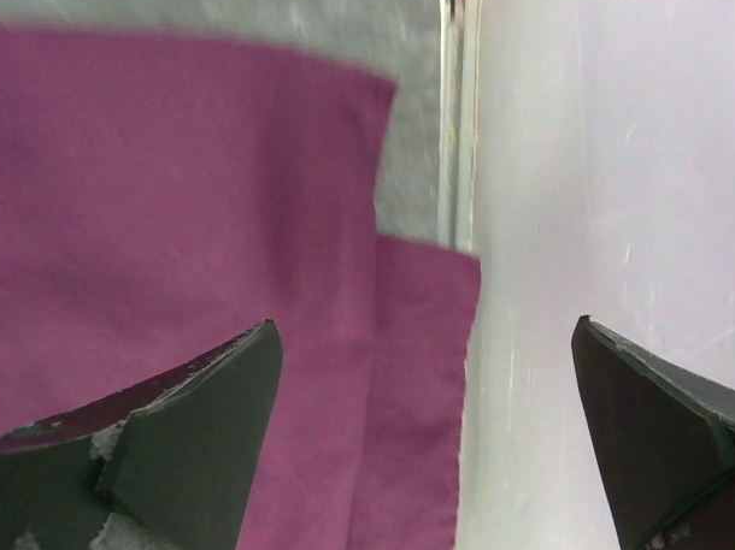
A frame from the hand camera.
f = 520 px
1. How distant is the cloth at column 151, row 163 from the gripper fingertips? A rough figure will do. Use a full sentence.
The straight-line distance between the gripper tips and the cloth at column 151, row 163 is 14 centimeters.
